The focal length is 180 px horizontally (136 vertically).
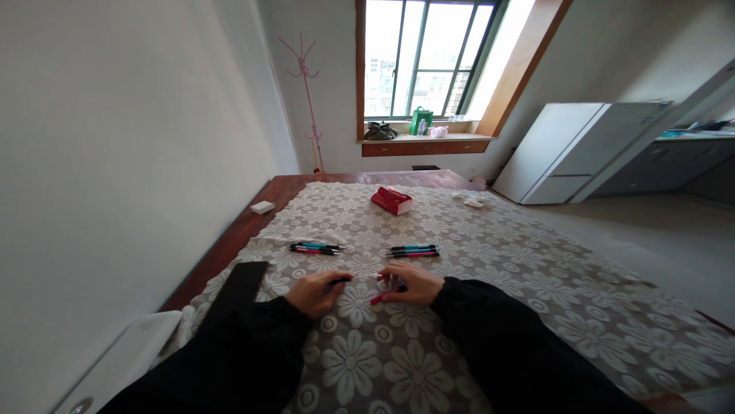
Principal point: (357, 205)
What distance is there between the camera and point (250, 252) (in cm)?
46.5

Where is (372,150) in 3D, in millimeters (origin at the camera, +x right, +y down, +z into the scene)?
(156, -769, 1869)

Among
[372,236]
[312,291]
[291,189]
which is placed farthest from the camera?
[291,189]

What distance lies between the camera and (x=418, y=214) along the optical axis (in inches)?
23.68

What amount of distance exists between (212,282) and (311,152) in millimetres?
1562

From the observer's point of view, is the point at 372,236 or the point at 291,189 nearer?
the point at 372,236

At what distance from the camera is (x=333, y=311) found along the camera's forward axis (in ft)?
1.08

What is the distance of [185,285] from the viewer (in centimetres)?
39.9

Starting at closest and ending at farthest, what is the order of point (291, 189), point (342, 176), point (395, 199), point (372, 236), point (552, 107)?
point (372, 236) < point (395, 199) < point (291, 189) < point (342, 176) < point (552, 107)

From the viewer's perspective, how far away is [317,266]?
42.3cm

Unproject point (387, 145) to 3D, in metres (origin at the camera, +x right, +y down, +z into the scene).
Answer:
(0.303, -0.814, 1.818)

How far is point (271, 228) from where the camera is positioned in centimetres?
55.0

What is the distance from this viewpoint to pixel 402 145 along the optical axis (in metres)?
1.83

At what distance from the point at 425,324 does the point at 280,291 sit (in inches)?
11.27

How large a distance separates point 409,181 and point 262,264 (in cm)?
73.9

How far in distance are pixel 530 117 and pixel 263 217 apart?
2489 mm

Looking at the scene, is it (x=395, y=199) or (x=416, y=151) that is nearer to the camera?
(x=395, y=199)

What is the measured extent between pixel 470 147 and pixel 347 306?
2280 millimetres

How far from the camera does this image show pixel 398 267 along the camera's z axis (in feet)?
1.16

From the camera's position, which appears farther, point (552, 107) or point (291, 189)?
point (552, 107)

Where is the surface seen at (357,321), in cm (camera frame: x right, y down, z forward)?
(-0.2, 26.8, 31.4)

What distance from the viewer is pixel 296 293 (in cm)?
29.9

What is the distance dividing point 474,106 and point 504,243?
8.102 feet
